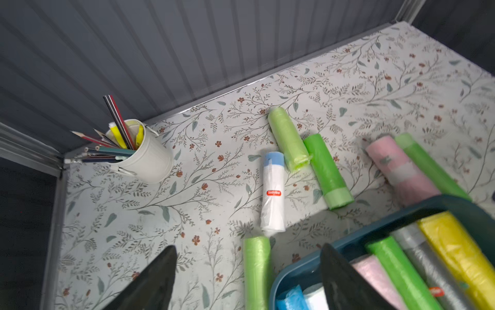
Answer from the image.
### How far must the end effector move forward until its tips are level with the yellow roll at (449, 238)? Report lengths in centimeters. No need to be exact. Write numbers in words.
twelve centimetres

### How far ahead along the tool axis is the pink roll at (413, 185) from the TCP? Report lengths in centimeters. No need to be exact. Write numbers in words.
nineteen centimetres

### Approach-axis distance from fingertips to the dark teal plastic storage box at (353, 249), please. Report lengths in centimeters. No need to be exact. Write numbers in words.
fourteen centimetres

